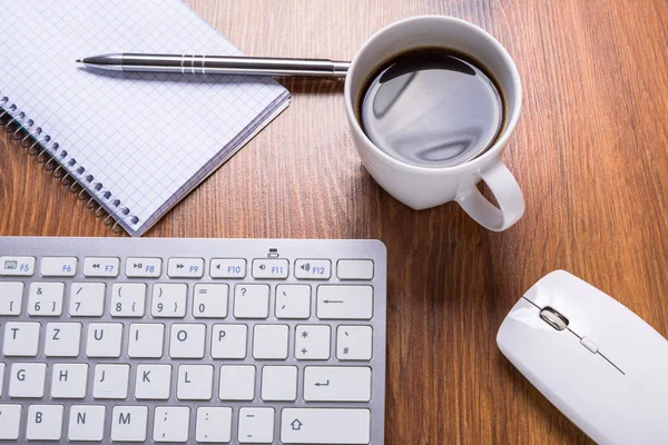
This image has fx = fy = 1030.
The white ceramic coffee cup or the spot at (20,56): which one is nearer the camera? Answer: the white ceramic coffee cup
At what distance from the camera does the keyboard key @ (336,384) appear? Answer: 44.9 centimeters
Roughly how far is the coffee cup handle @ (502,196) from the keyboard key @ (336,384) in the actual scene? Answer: 10.9 centimeters
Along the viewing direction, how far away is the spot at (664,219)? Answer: 48.5 centimeters
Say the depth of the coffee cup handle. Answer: 43.3 centimeters
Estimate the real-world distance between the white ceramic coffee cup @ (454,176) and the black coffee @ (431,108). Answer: 4.9 centimeters
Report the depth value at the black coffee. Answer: 46.6 centimeters
